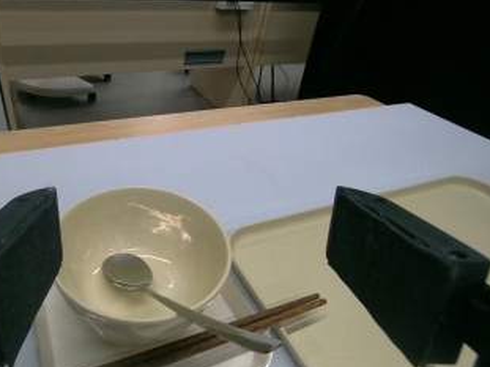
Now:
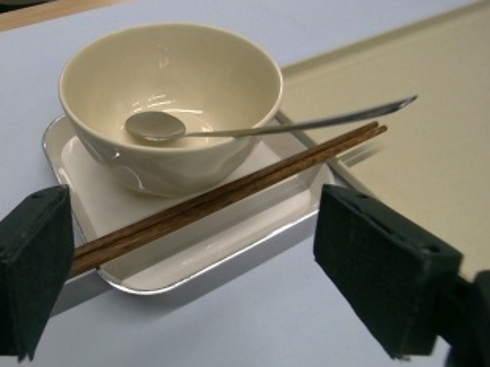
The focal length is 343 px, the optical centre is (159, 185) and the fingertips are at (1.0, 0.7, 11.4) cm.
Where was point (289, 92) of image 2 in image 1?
[250, 247]
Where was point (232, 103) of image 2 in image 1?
[194, 261]
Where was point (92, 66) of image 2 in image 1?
[81, 217]
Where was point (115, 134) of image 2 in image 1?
[92, 274]
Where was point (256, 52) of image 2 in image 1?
[214, 226]
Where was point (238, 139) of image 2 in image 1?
[180, 316]
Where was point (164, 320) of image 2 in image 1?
out of view
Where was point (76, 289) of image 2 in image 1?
out of view
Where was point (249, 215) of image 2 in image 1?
out of view
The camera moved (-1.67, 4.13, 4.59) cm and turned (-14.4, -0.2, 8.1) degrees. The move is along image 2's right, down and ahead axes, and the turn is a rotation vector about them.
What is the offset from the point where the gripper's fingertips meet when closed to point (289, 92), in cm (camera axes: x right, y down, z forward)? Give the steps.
In image 1: (250, 247)
Lens distortion: small
With the camera's turn undone = (250, 247) rotated by (14.4, 0.2, -8.1) degrees = (252, 147)
Parallax in y = 147 - 92 = 55 px
Pixels from centre = 147 - 185 = -38 px
Depth = (focal length · move down - pixels from centre · move ahead) / parallax = (343 · 4.13 - (-38) · 4.59) / 55 = (1416.59 - (-174.42)) / 55 = 1591.01 / 55 = 28.9 cm
Right of the camera ≈ 11.0 cm
Down from the camera ≈ -8.0 cm
From the fingertips = (right, down, depth) - fingertips = (11.0, -8.0, 28.9) - (1.0, 0.7, 11.4) = (10.0, -8.7, 17.5) cm
Between the fingers? no
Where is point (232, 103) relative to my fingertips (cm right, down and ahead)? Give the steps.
In image 1: (194, 261)
Lens distortion: small
With the camera's turn undone = (194, 261) rotated by (14.4, 0.2, -8.1) degrees = (199, 168)
Parallax in y = 168 - 103 = 65 px
Pixels from centre = 168 - 185 = -17 px
Depth = (focal length · move down - pixels from centre · move ahead) / parallax = (343 · 4.13 - (-17) · 4.59) / 65 = (1416.59 - (-78.03)) / 65 = 1494.62 / 65 = 23.0 cm
Right of the camera = (x - centre x) · depth / focal length = (232 - 159) · 23.0 / 343 = 4.9 cm
Down from the camera = (y - centre y) · depth / focal length = (103 - 185) · 23.0 / 343 = -5.5 cm
From the fingertips = (right, down, depth) - fingertips = (4.9, -5.5, 23.0) - (1.0, 0.7, 11.4) = (3.9, -6.2, 11.6) cm
Between the fingers? no
